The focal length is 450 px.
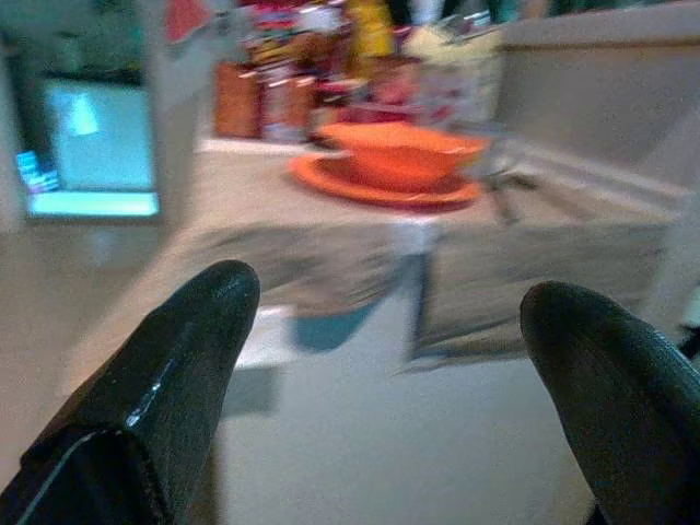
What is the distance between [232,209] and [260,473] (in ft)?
1.103

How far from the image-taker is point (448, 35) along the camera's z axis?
31.54 inches

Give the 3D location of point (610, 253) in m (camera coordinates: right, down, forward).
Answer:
(0.307, -0.012, 0.532)

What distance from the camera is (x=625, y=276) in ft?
1.835

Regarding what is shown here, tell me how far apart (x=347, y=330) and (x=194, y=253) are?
0.191 meters

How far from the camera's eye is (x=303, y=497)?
1.915 ft

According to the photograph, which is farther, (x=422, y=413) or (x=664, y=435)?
(x=422, y=413)

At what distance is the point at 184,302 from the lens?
0.079m

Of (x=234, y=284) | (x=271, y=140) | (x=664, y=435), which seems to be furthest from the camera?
(x=271, y=140)

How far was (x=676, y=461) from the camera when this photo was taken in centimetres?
5.9

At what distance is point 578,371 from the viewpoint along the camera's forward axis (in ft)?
0.265

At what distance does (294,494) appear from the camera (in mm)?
578

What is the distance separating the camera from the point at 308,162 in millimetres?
560

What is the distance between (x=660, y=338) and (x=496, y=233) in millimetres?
409

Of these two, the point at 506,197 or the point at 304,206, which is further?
the point at 506,197

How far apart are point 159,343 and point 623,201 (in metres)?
0.672

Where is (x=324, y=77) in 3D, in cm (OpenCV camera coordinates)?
(-5.3, -32.1, 76.6)
